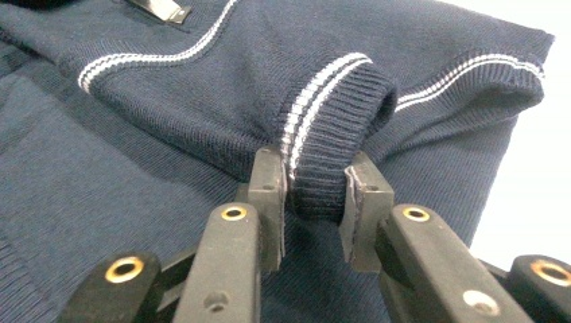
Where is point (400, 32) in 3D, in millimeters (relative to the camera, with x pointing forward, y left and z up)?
(181, -72, 80)

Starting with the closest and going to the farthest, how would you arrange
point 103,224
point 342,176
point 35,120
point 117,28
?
point 342,176 < point 103,224 < point 35,120 < point 117,28

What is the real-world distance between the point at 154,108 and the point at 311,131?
92 mm

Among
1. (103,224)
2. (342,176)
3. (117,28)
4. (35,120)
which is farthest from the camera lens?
(117,28)

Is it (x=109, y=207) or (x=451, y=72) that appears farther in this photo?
(x=451, y=72)

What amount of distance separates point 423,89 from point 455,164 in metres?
0.04

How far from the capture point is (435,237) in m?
0.06

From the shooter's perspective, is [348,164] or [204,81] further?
[204,81]

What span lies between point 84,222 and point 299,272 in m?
0.09

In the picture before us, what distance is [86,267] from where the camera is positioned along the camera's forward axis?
0.11m

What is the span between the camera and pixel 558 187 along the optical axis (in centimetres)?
14.3

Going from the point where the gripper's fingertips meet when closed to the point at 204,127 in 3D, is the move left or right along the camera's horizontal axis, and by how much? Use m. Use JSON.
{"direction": "left", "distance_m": 0.047}

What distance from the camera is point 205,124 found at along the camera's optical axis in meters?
0.14

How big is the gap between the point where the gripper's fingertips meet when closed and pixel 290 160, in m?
0.02

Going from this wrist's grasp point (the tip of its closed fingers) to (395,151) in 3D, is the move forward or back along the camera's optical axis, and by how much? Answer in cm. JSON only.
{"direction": "forward", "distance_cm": 2.6}

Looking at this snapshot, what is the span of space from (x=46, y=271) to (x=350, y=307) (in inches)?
4.44

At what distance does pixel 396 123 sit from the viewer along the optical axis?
0.14 meters

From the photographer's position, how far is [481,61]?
5.79 inches

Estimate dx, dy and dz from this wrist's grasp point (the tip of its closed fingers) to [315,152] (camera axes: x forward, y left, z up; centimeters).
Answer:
(-1.7, -0.1, 0.9)

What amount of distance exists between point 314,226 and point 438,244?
5.4cm

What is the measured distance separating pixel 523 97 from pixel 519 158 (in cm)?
3.1

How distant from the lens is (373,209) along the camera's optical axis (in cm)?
7.8

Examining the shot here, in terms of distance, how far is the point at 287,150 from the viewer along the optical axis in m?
0.10

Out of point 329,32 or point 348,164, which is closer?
point 348,164

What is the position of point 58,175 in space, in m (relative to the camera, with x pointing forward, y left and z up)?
(0.136, 0.106, -0.007)

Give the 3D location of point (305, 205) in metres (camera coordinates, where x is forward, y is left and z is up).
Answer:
(0.095, -0.006, -0.014)

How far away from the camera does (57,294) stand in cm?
10.3
